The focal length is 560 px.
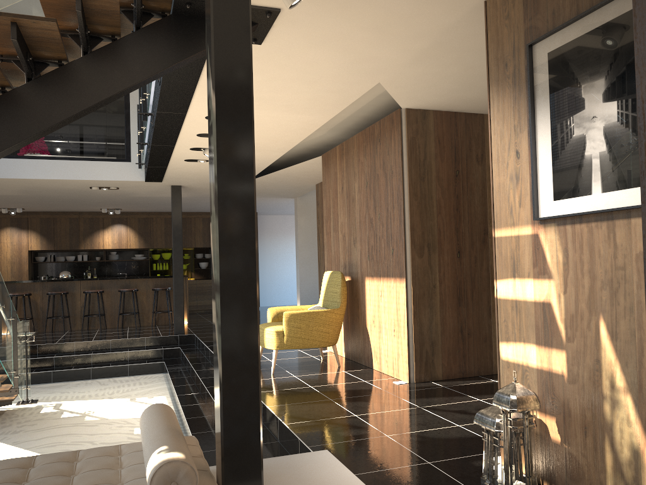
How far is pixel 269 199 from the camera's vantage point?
12797mm

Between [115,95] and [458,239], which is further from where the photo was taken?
[458,239]

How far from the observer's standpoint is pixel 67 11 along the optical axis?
292 cm

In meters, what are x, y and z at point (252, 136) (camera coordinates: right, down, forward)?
(-0.31, -0.50, 2.45)

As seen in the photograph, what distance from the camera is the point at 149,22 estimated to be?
3467mm

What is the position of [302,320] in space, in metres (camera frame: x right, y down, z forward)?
(-0.23, 0.78, 6.19)

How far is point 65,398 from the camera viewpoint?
767cm

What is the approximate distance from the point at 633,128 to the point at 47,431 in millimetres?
6210

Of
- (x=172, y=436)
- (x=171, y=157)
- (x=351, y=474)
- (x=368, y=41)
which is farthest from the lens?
(x=171, y=157)

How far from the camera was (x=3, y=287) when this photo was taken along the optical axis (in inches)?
252

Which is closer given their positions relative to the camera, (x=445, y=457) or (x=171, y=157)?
(x=445, y=457)

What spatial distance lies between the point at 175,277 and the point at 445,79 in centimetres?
683

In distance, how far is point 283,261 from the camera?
16721 mm

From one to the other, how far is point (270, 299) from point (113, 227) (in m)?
4.86

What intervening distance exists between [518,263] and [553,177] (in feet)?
1.71

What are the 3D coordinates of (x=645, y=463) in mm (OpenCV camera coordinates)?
(1331, 880, 2312)

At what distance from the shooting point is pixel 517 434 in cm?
261

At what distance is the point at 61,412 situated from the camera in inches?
272

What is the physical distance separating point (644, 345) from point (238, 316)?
1695mm

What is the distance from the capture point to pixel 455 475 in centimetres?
308

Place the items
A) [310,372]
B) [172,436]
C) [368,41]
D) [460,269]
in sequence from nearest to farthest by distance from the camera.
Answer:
[172,436] < [368,41] < [460,269] < [310,372]

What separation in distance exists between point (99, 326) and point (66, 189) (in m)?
2.97

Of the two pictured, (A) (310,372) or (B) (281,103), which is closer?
(B) (281,103)
